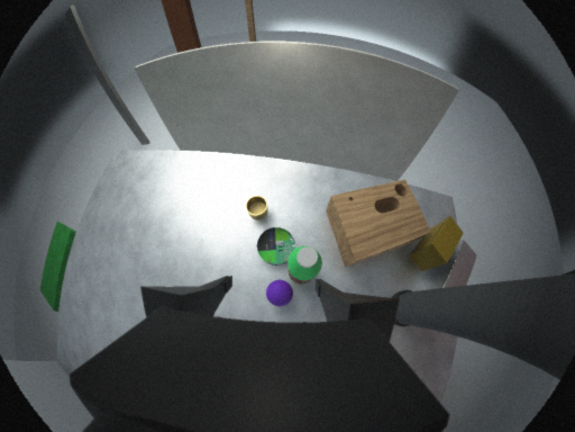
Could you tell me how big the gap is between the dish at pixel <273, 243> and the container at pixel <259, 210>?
3.5 centimetres
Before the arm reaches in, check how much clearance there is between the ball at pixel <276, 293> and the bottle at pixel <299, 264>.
1.1 centimetres
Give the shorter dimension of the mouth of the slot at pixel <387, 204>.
3.4 centimetres
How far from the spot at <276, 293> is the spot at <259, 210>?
21.2 centimetres
